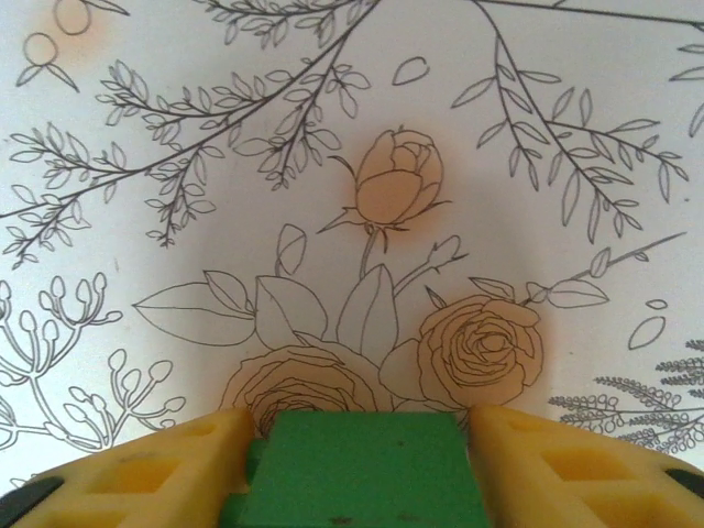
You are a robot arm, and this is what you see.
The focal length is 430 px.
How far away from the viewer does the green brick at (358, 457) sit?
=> 7.8 cm
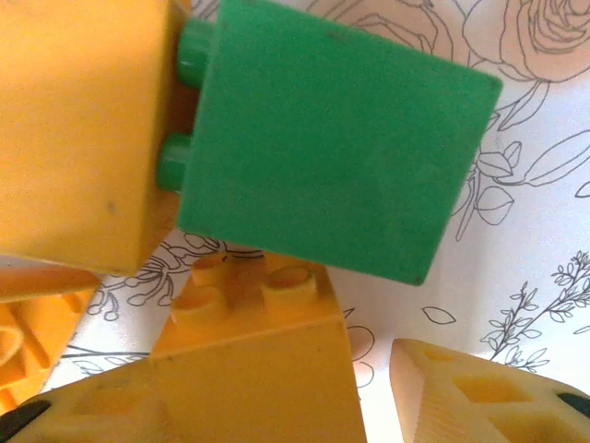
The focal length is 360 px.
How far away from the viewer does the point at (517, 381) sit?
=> 6.8 cm
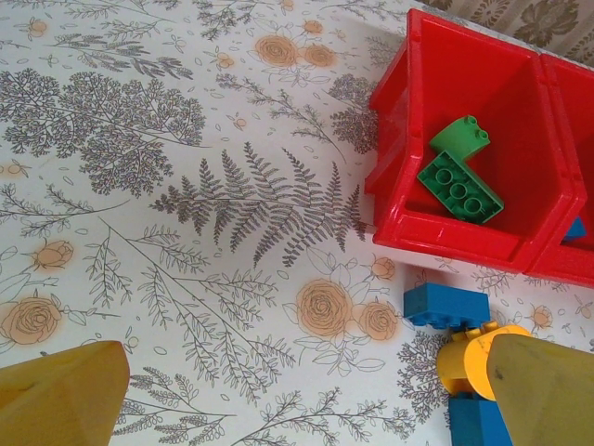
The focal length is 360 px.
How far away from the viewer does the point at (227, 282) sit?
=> 24.2 cm
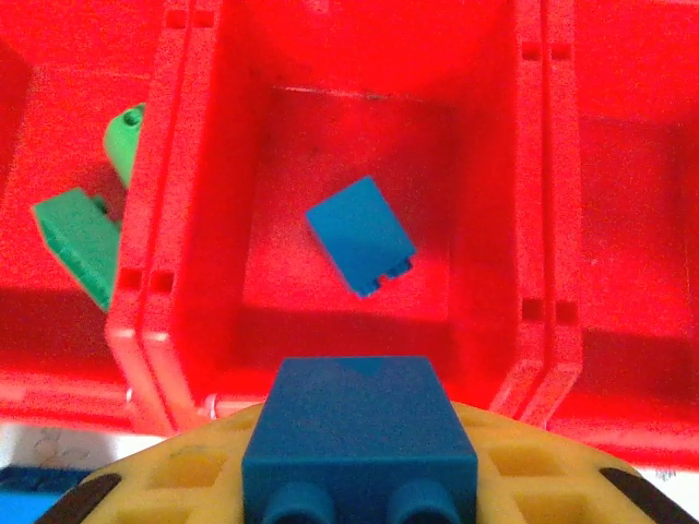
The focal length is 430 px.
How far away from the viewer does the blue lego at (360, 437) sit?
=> 6.0 cm
